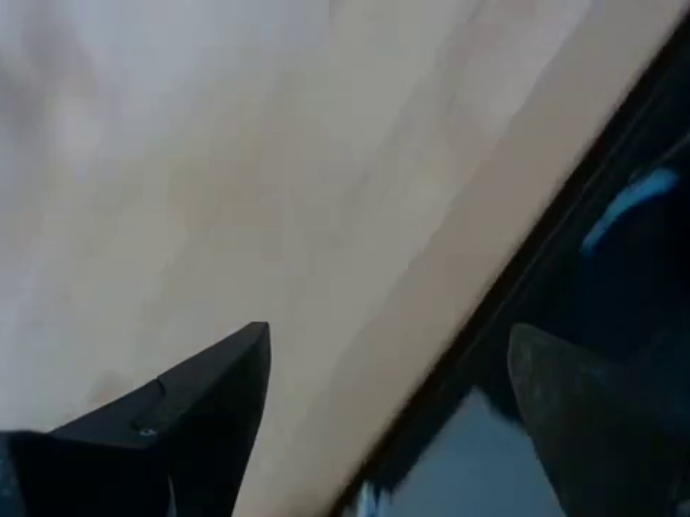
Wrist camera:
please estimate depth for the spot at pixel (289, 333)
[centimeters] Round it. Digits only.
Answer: 22
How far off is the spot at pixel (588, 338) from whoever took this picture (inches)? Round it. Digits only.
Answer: 10
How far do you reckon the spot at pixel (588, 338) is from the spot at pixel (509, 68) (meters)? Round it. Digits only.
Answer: 0.15
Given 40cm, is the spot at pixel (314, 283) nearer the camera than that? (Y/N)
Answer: Y
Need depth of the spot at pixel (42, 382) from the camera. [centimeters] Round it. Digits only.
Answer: 20
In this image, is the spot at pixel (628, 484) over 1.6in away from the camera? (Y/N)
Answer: Y
